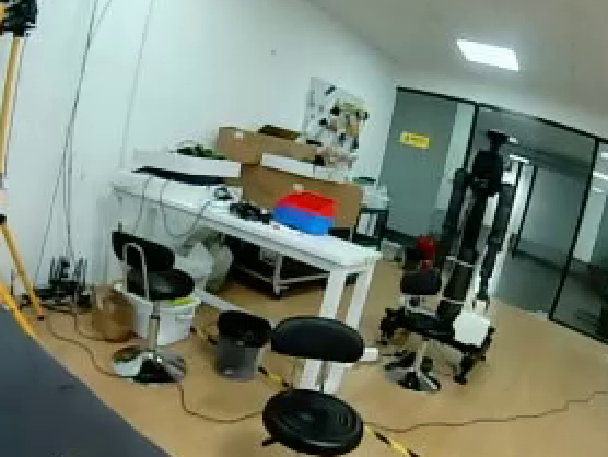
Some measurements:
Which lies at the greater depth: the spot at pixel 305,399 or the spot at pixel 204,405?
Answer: The spot at pixel 204,405
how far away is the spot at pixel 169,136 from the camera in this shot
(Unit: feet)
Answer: Approx. 10.0 ft
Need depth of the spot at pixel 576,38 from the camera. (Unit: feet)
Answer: Approx. 9.8 ft
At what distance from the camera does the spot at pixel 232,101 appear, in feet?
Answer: Approx. 11.4 ft
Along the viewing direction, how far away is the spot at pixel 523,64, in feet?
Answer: Approx. 13.3 ft
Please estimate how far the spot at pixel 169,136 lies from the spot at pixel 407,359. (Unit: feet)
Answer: Approx. 7.1 ft
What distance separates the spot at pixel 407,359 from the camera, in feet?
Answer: Approx. 9.1 ft
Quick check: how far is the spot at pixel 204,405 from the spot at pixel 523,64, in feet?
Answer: Approx. 13.9 ft
